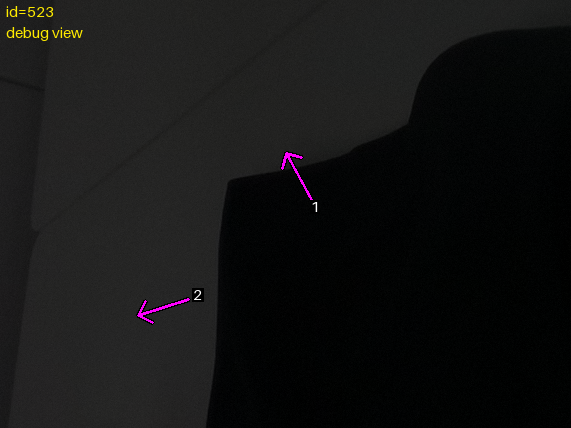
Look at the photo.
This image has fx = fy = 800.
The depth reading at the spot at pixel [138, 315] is 584 mm.
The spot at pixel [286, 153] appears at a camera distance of 447 mm.
